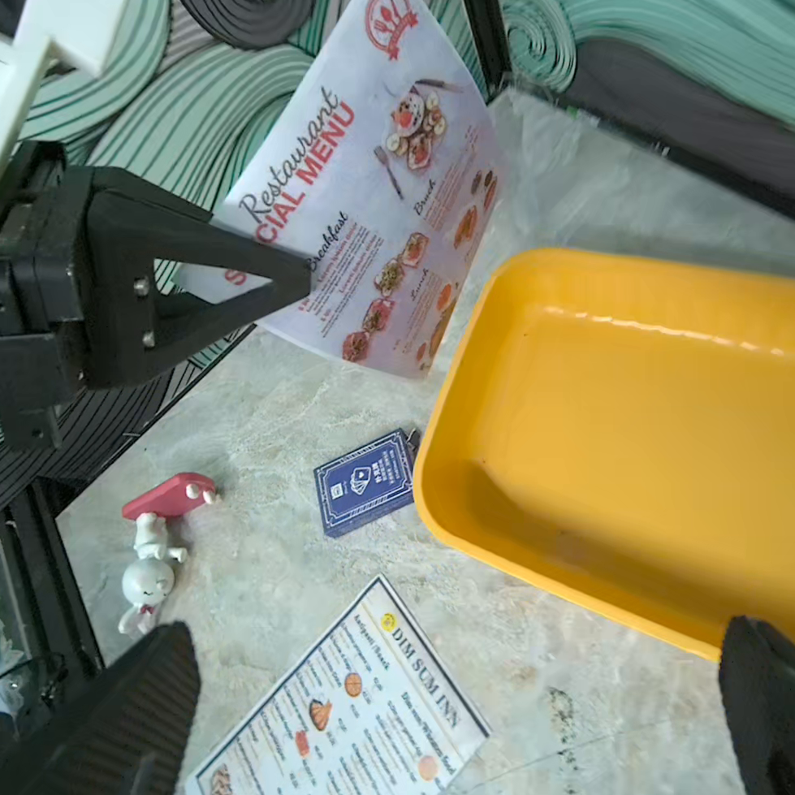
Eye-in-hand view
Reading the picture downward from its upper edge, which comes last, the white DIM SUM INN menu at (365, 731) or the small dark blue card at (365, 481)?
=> the white DIM SUM INN menu
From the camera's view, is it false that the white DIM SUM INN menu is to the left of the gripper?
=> no
